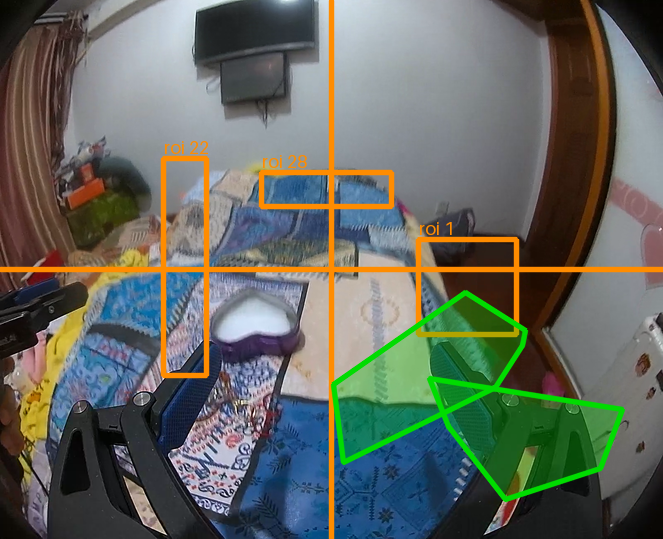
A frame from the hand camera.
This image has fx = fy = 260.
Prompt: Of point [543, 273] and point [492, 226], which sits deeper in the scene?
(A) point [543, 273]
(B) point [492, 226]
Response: (B)

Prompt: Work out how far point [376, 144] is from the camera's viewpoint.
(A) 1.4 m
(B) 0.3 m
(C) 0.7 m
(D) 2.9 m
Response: (A)

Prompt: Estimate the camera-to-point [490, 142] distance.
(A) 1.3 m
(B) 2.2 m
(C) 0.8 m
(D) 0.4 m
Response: (A)

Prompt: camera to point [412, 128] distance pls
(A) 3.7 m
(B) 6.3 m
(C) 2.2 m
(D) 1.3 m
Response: (D)

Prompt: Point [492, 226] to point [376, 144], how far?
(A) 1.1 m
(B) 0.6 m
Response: (A)

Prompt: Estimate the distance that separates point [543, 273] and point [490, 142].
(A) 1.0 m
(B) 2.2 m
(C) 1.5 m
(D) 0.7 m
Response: (A)

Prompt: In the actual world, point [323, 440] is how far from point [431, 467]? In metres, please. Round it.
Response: 0.1 m

